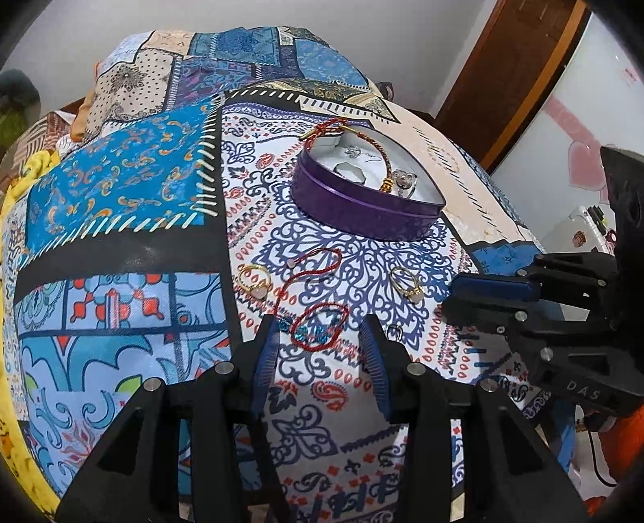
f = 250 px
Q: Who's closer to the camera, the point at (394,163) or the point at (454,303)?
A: the point at (454,303)
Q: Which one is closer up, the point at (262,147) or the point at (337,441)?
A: the point at (337,441)
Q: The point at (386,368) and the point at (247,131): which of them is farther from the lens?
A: the point at (247,131)
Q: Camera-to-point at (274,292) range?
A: 131 millimeters
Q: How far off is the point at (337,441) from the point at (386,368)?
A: 47 millimeters
